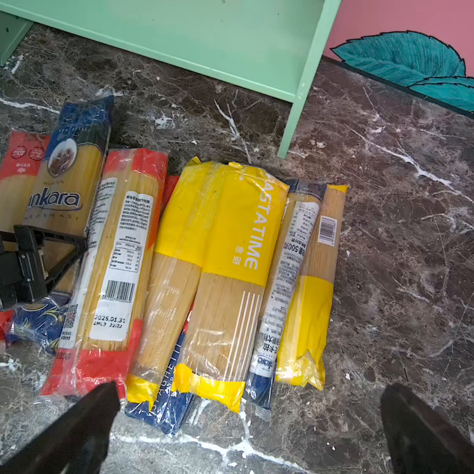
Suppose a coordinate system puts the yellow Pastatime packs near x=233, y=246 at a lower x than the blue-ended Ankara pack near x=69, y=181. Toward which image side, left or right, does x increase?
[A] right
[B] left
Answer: B
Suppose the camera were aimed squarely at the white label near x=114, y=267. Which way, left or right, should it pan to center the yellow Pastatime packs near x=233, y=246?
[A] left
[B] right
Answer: B
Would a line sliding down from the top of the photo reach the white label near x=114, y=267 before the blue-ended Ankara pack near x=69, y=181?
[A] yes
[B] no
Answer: B
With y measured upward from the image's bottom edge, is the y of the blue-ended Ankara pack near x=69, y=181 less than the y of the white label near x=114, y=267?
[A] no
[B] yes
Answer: A
